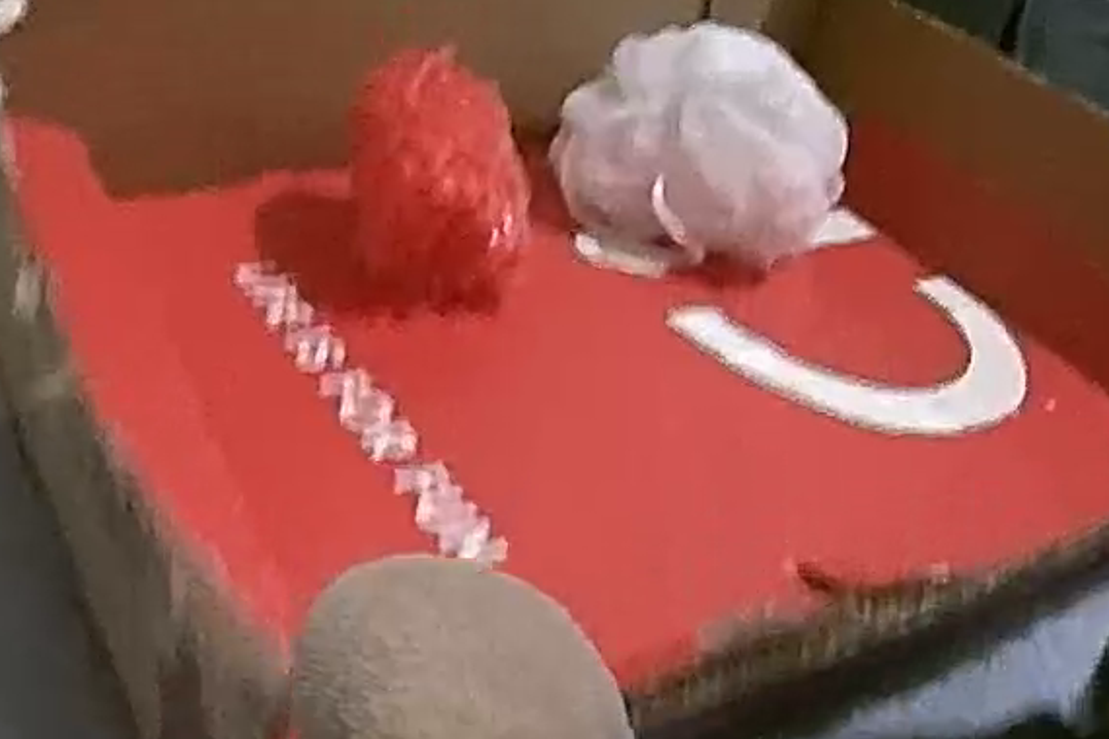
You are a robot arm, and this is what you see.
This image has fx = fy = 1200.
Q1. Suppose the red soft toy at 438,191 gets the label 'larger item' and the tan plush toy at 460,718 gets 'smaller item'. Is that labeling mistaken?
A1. no

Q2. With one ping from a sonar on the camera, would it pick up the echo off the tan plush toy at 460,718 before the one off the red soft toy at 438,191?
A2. yes

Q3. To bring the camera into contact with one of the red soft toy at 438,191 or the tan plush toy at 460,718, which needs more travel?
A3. the red soft toy

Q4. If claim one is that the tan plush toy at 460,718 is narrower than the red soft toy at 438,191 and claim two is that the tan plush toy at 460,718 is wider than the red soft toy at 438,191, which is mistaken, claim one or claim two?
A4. claim two

